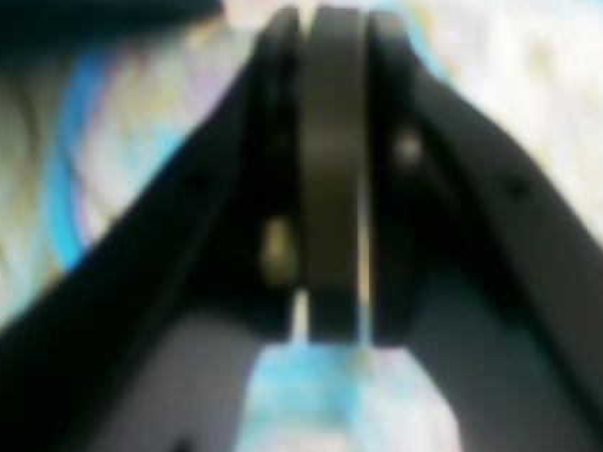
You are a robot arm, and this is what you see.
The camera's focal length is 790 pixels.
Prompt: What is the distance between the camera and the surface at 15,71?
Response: 14.7 centimetres

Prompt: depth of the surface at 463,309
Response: 8.5 centimetres

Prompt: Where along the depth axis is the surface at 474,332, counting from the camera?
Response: 8.2 centimetres

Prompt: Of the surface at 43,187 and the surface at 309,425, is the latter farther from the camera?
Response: Yes

